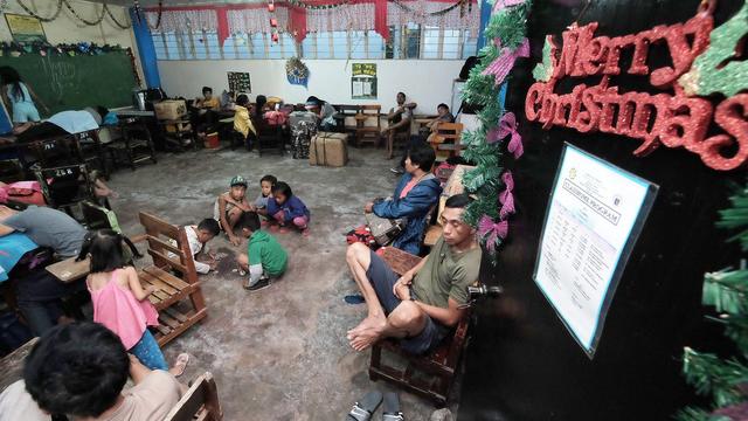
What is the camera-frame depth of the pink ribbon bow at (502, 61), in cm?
119.5
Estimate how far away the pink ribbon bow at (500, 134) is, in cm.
123.9
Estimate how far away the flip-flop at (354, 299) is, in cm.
321.8
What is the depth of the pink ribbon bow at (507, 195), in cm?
127.6
